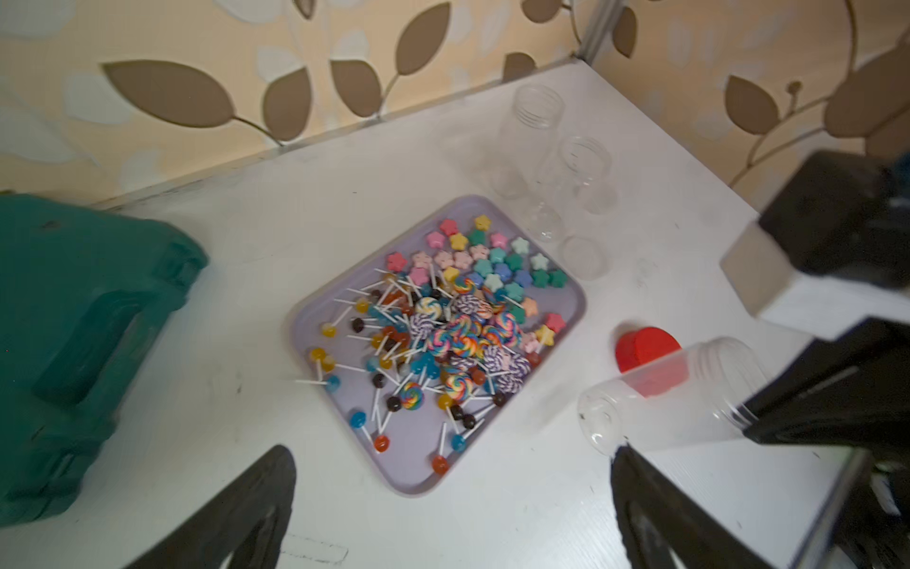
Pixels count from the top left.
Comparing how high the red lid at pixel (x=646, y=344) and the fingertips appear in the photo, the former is higher.
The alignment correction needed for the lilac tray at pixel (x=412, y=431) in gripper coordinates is 4.2 centimetres to the left and 17.8 centimetres down.
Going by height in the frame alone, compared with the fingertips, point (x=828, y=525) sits lower.
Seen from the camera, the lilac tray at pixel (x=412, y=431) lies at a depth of 31.6 centimetres.
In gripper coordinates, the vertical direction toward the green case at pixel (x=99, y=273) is down.
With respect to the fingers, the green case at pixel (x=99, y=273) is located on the left.
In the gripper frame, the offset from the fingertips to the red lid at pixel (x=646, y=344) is 22.2 centimetres to the right, 13.8 centimetres down and 23.6 centimetres forward.
